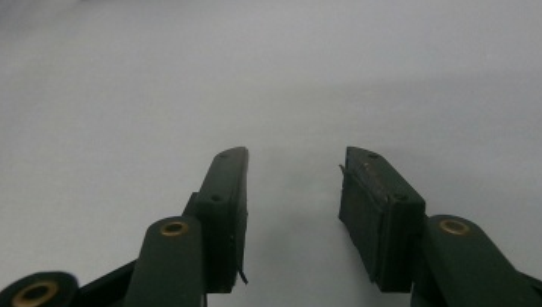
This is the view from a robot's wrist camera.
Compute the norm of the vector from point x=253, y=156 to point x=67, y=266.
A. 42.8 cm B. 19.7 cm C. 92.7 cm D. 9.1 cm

D

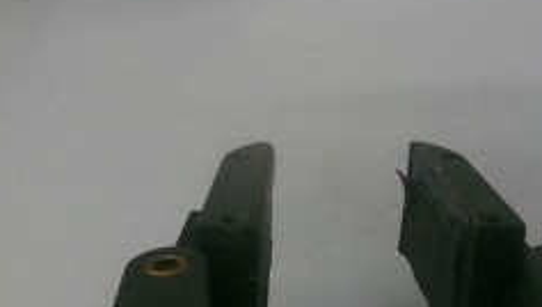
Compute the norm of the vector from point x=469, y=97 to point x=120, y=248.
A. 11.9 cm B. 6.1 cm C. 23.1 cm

A

